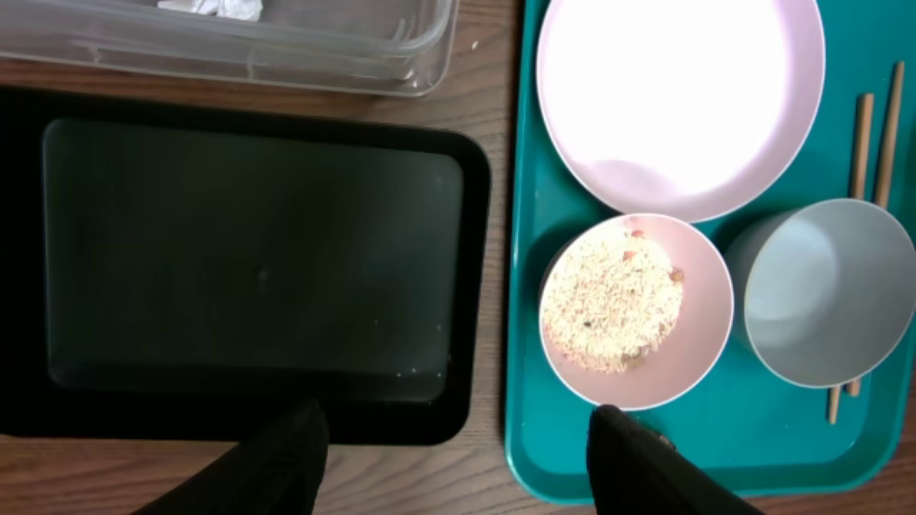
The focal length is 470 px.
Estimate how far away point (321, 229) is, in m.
0.291
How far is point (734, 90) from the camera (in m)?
0.304
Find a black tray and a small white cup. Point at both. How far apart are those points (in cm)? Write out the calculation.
Black tray: pixel (169, 195), depth ≈ 27.8 cm
Small white cup: pixel (822, 259), depth ≈ 32.7 cm
Difference across the image ≈ 43.5 cm
Depth difference = 32.7 - 27.8 = 4.9 cm
Distance = √(difference across the image² + depth difference²) = √(43.5² + 4.9²) = 43.8 cm
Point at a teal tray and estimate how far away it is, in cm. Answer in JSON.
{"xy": [746, 427], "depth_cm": 34.8}
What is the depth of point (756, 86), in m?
0.302
